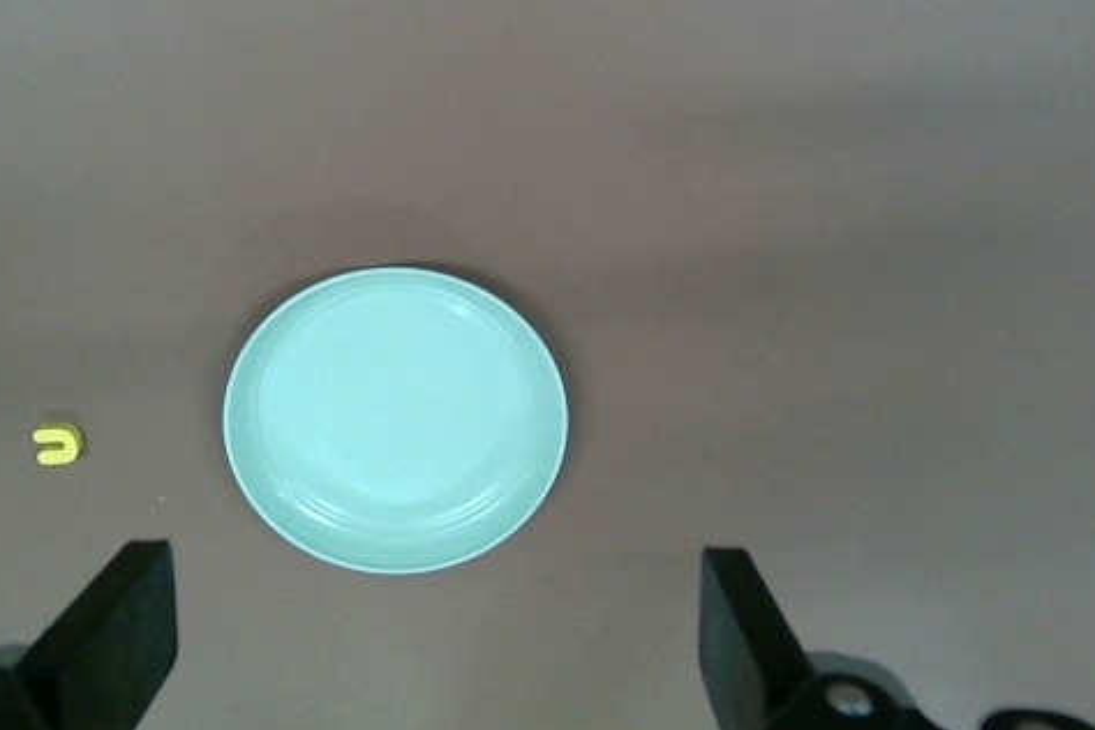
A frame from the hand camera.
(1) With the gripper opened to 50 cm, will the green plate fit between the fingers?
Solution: yep
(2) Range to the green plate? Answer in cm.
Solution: 53.7 cm
